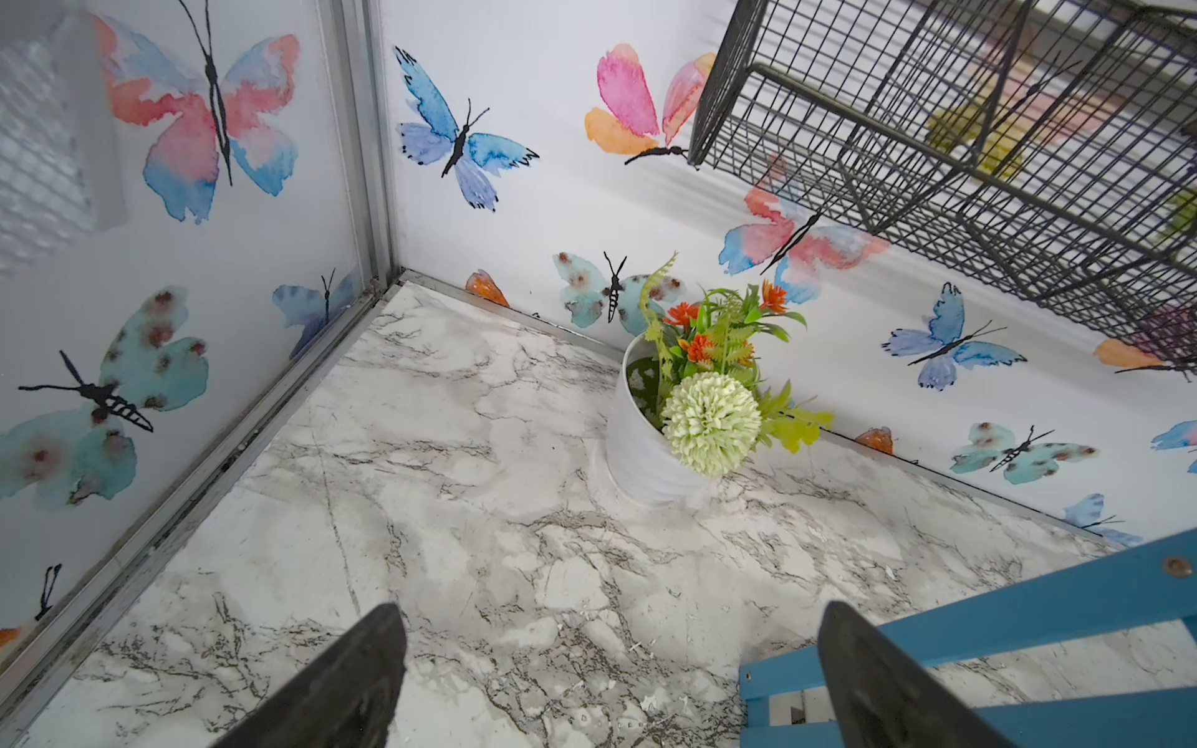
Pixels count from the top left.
To grasp the pale pompom bloom, what opening width is needed? Report lengths in inches. Format: JSON
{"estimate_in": 2.4}

